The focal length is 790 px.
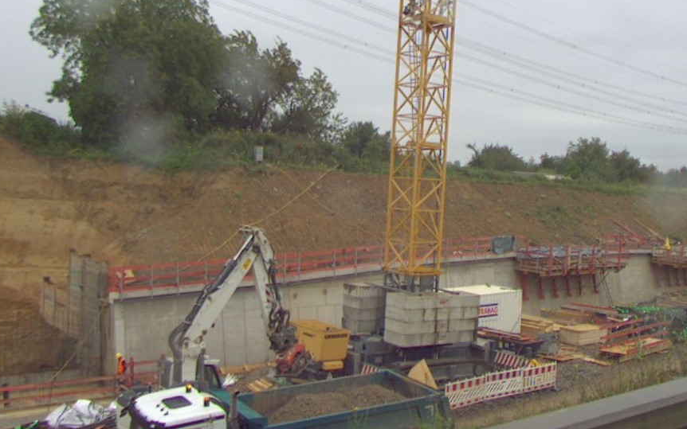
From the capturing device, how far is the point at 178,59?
196 feet

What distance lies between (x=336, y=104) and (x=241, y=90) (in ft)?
34.8

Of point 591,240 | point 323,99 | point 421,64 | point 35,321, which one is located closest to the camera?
point 421,64

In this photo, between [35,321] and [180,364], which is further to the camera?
[35,321]

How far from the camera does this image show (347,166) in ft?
201

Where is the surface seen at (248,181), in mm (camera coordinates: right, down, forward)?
(-6276, -2080, 51957)

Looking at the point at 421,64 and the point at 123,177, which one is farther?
the point at 123,177

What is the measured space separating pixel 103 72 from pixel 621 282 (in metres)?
43.2

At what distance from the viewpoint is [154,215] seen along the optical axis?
52.4 m

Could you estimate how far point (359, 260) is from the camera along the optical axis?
158 ft

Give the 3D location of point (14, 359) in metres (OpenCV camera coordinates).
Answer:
(-16.10, 6.84, 38.22)

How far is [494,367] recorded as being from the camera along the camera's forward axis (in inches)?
1372

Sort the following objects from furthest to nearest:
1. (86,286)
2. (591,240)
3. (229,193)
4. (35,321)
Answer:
(591,240) > (229,193) > (35,321) > (86,286)

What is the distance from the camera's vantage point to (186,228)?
44.5 meters

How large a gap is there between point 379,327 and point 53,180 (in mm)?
31694

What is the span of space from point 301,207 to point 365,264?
28.1 feet

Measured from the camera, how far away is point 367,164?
6353 centimetres

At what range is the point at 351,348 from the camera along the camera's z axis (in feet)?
100

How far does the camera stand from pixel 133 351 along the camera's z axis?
3589cm

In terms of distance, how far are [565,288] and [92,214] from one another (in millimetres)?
34242

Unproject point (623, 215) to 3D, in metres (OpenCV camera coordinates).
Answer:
(27.39, 0.09, 78.19)

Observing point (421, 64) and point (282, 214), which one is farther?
point (282, 214)

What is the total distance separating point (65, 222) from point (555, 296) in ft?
114
